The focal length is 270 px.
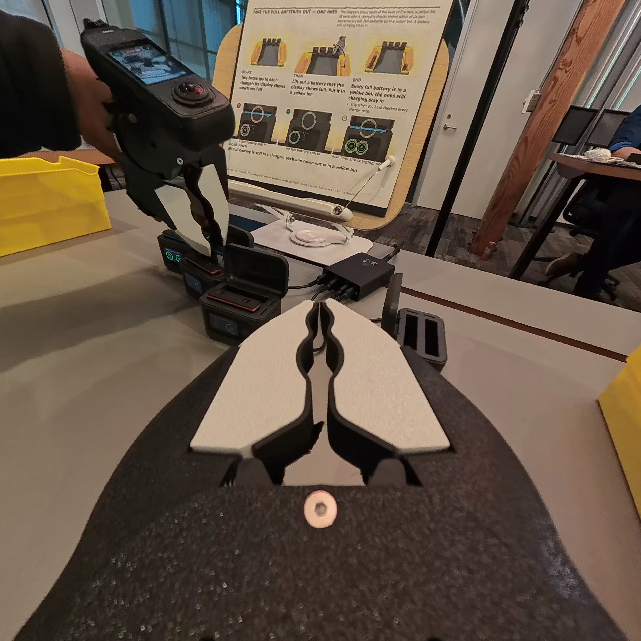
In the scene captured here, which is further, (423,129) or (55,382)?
(423,129)

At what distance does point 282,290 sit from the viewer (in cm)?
29.3

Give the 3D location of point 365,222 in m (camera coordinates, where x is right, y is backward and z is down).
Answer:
(0.062, -0.370, -0.134)

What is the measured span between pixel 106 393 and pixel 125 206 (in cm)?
54.5

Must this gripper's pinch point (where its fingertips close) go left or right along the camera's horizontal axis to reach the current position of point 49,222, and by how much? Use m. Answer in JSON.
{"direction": "left", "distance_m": 0.417}

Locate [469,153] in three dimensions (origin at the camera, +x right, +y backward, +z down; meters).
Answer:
(0.686, -1.238, -0.769)

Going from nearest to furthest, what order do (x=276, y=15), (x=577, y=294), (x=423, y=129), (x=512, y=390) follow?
(x=512, y=390) → (x=423, y=129) → (x=276, y=15) → (x=577, y=294)

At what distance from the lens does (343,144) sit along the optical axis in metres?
0.364

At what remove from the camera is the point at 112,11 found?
112.31 inches

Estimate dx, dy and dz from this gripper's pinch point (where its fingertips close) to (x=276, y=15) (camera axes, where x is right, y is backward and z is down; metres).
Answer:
(-0.061, -0.229, -0.414)

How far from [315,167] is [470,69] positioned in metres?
3.756

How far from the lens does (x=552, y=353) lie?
0.336 meters

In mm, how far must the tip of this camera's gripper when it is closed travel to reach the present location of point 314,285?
269

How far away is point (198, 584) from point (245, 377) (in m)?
0.047

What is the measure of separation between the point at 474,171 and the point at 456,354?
378.8 cm

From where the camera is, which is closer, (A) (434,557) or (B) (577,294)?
(A) (434,557)

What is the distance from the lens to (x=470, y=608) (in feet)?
0.127

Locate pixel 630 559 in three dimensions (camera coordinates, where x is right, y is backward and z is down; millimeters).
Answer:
(201, -174, 155)

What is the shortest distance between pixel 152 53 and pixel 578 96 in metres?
4.391

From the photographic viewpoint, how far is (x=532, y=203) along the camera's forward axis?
3.281 m

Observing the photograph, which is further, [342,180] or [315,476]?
[342,180]

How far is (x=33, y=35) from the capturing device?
0.186 metres

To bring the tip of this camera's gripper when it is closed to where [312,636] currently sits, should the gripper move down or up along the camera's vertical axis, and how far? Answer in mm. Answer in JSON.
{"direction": "down", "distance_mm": 52}

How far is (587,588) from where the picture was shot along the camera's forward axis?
0.043 m

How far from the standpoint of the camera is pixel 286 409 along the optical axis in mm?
73

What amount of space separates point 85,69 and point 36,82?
35 millimetres

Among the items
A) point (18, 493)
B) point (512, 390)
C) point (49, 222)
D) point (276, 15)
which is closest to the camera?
point (18, 493)
